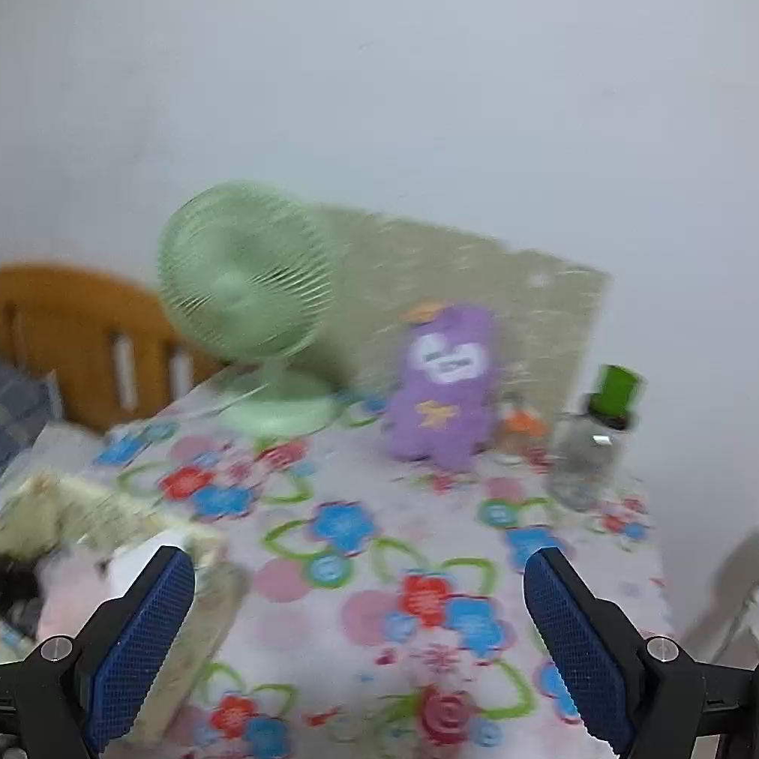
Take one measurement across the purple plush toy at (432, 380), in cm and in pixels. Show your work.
Actual size ~ 12.7 cm
Edge pixels: (400, 372), (492, 395)
Apparent size = sqrt((492 - 400)**2 + (395 - 372)**2) = 95 px
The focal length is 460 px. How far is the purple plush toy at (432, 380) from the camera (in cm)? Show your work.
Depth = focal length * actual size / apparent size = 460 * 12.7 / 95 = 61.5 cm
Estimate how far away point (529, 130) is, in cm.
49.3
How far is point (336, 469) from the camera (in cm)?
58.5
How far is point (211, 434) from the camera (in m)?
0.61
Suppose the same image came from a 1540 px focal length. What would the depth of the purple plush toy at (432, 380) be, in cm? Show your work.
Depth = focal length * actual size / apparent size = 1540 * 12.7 / 95 = 205.9 cm
